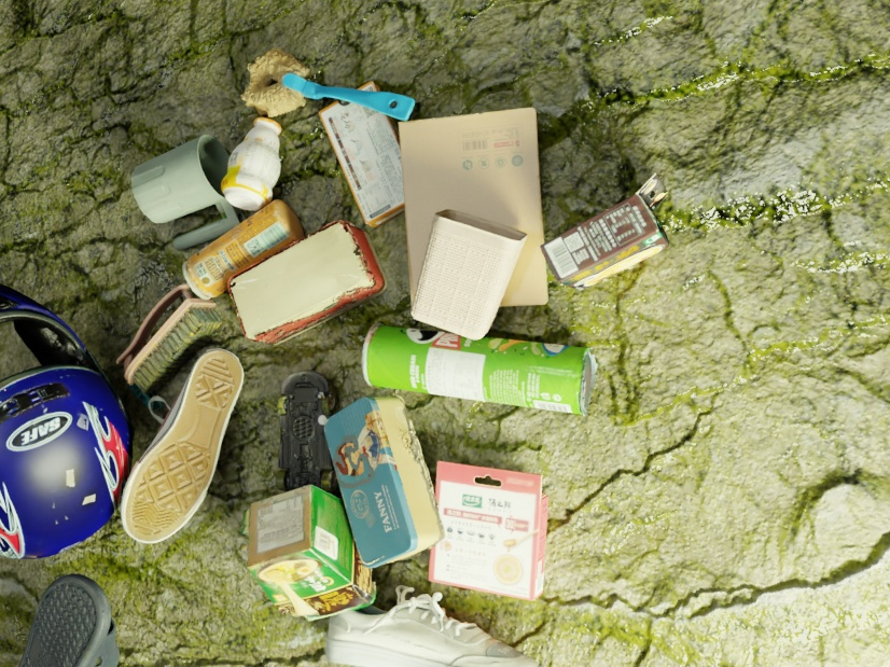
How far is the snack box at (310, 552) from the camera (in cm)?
105.7
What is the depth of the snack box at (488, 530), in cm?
102.8
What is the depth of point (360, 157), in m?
1.12
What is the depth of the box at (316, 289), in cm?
112.8
